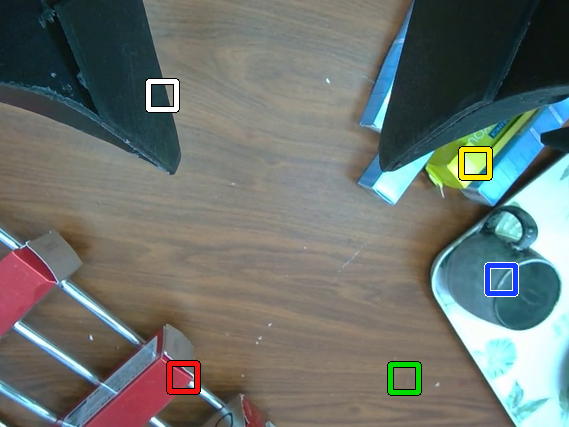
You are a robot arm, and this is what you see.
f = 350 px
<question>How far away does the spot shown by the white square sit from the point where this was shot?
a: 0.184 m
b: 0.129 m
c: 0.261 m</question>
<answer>b</answer>
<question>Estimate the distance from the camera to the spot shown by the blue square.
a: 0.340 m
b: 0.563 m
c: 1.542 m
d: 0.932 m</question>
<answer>a</answer>
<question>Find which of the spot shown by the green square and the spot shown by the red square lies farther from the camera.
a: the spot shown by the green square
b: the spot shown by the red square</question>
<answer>a</answer>
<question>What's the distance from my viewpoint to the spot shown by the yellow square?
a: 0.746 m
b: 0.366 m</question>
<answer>b</answer>
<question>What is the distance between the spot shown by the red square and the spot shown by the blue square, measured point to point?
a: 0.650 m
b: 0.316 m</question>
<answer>b</answer>
